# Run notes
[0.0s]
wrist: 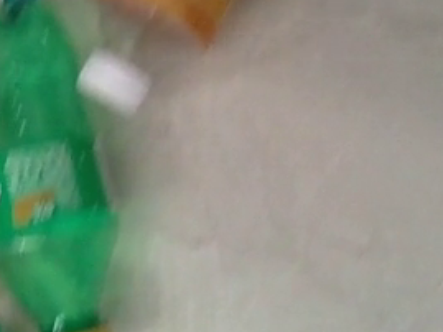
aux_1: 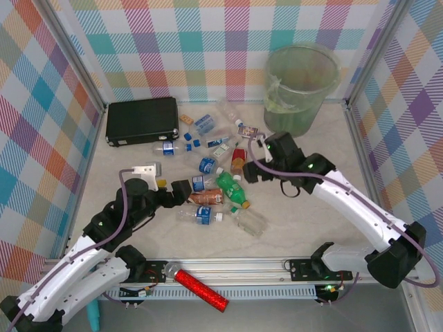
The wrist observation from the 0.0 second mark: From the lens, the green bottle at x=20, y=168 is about 9.7 inches away.
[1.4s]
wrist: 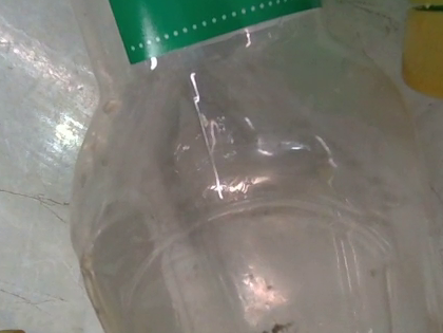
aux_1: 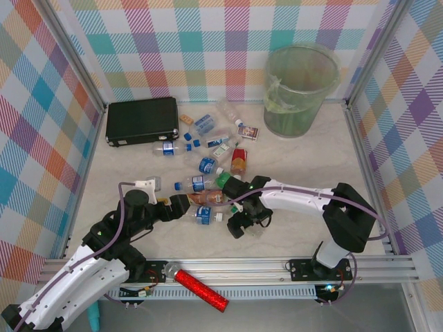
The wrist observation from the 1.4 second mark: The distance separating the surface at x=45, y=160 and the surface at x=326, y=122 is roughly 3.0 inches.
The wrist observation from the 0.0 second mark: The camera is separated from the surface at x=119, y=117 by 12.0 inches.
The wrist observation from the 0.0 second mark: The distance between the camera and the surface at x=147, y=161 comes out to 12.1 inches.
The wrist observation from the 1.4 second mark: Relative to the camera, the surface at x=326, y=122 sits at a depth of 3.9 inches.
